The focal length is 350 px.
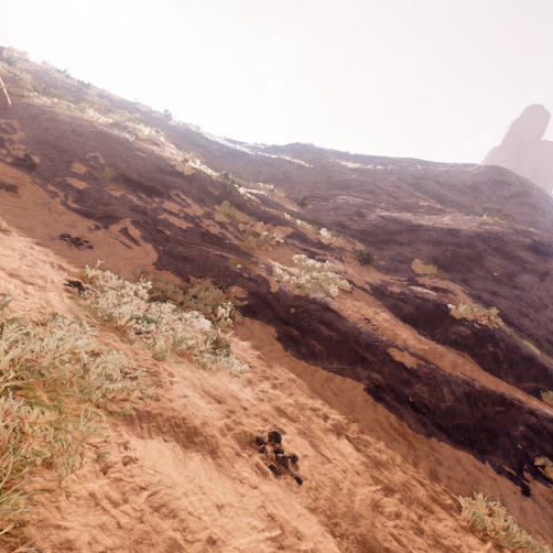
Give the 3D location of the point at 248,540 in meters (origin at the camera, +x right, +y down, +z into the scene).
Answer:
(-0.19, 1.67, 2.40)

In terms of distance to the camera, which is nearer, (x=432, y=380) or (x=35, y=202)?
(x=432, y=380)

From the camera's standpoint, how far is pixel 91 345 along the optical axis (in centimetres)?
354

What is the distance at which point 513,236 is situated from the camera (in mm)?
17340

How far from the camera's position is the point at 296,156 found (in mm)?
32500

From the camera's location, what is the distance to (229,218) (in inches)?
450

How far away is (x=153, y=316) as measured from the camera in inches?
194

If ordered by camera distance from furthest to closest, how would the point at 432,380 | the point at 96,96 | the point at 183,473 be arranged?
the point at 96,96 → the point at 432,380 → the point at 183,473

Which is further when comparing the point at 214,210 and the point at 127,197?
the point at 214,210

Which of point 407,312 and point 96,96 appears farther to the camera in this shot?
point 96,96

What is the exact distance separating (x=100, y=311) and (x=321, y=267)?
23.3 ft

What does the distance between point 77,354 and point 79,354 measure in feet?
0.06

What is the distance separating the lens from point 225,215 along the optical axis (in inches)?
451

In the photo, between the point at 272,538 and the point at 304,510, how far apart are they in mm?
583

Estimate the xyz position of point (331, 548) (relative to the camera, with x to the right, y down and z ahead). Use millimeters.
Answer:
(393, 2001, 2836)

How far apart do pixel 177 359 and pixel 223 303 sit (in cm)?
275

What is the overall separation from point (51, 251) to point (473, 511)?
7.09 m

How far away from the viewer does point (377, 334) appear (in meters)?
7.90

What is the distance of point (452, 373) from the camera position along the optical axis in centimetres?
768

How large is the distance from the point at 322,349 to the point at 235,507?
4.61 m

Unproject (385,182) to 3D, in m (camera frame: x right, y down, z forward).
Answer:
(8.32, -7.38, 27.23)

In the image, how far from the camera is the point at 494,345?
9945 mm

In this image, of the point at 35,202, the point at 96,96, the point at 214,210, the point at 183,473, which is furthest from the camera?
the point at 96,96
